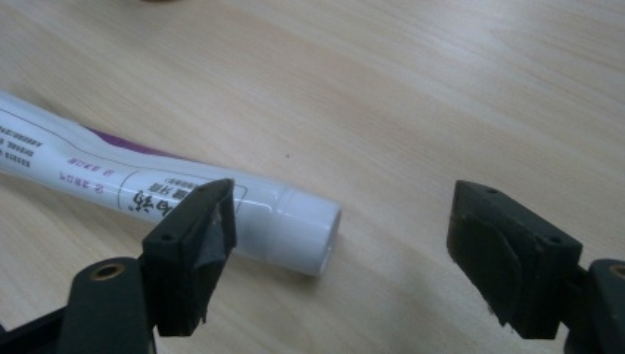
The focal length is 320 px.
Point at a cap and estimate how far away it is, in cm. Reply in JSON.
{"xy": [307, 216], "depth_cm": 10.9}
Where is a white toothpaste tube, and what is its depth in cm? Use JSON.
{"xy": [118, 173], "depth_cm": 11.8}
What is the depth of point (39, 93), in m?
0.181
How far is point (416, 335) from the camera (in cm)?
11.5
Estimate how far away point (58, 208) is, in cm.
14.5
